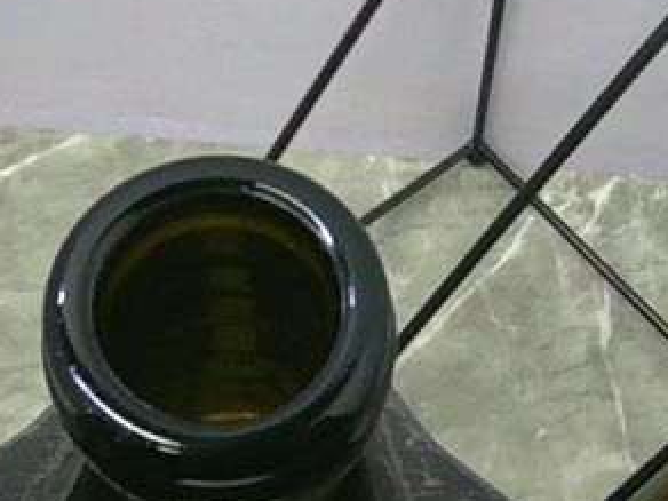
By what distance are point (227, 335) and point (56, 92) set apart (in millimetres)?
385

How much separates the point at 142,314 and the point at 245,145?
1.275ft

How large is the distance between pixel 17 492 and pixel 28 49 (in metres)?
0.405

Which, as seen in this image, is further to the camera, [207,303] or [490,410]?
[490,410]

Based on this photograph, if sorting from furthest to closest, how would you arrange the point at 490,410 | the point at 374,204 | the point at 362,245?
the point at 374,204, the point at 490,410, the point at 362,245

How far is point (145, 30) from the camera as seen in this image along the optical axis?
440 millimetres

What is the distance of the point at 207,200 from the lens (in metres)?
0.109

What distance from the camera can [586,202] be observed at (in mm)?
472

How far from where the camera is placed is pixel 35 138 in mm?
503

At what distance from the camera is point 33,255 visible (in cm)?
47.2

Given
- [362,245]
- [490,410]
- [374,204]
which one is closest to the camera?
[362,245]

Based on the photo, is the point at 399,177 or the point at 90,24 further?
the point at 399,177

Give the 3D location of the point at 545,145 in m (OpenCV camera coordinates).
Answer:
(0.099, -0.049, 0.469)

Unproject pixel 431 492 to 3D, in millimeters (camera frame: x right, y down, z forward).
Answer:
(9, 23, 94)

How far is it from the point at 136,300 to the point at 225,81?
35.9 centimetres

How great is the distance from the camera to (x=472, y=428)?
42.6 cm

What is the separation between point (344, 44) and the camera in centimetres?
34.6

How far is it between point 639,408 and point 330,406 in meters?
0.359

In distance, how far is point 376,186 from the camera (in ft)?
1.580

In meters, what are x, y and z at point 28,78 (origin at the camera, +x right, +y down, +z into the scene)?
(-0.150, -0.084, 0.480)

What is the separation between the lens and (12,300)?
0.462 m

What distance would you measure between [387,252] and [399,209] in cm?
2.4
